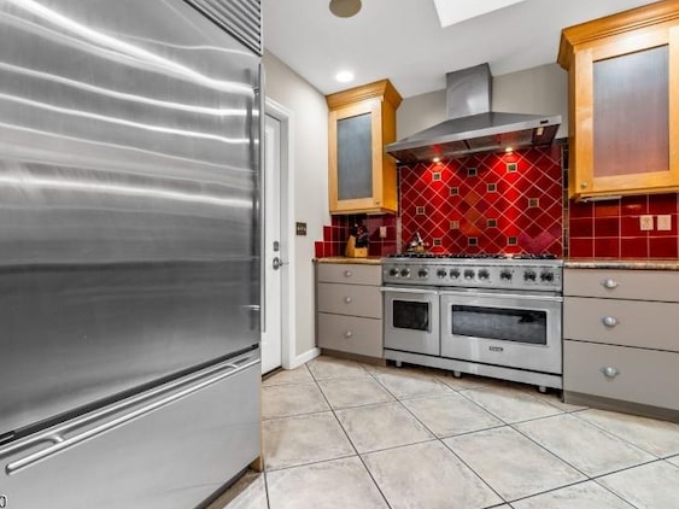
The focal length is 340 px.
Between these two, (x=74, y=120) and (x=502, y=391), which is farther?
(x=502, y=391)

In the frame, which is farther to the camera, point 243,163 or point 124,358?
point 243,163

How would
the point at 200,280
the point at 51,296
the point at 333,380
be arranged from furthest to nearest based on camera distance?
1. the point at 333,380
2. the point at 200,280
3. the point at 51,296

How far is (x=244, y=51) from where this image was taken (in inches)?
53.6

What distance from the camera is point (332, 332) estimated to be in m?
3.02

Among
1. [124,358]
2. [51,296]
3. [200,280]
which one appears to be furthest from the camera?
[200,280]

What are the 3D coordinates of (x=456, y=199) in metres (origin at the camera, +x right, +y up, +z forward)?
(1.06, 0.50, 3.15)

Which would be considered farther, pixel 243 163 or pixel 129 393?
pixel 243 163

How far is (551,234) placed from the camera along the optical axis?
2.80m

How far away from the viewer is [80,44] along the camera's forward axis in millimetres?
825

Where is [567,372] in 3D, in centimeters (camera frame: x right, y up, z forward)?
(143, -74, 220)

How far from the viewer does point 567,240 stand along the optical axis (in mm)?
2760

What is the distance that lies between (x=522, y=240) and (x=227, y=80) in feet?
8.53

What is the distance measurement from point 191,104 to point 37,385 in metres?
0.90

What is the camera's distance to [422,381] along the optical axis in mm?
2540

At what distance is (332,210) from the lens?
3280mm

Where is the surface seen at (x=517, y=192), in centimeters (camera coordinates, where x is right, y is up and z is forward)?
(150, 52, 292)

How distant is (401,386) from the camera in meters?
2.45

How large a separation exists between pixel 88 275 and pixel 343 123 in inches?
110

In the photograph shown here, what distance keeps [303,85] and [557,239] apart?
2.47m

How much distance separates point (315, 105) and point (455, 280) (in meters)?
1.97

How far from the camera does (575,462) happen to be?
5.21 ft

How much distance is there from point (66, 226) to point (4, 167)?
17 centimetres
